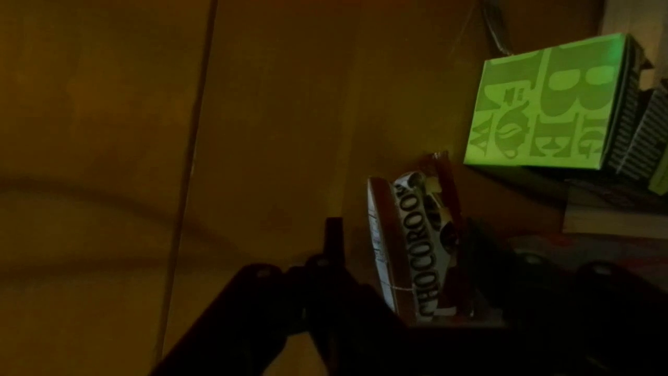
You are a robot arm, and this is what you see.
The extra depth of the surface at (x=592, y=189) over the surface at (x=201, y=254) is 2.3 inches.
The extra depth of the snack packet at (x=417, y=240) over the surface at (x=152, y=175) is 1.4 inches.
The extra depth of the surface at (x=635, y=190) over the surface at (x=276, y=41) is 1.2 inches.
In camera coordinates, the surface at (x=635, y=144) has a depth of 7.5 inches.
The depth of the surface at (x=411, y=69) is 8.7 inches.
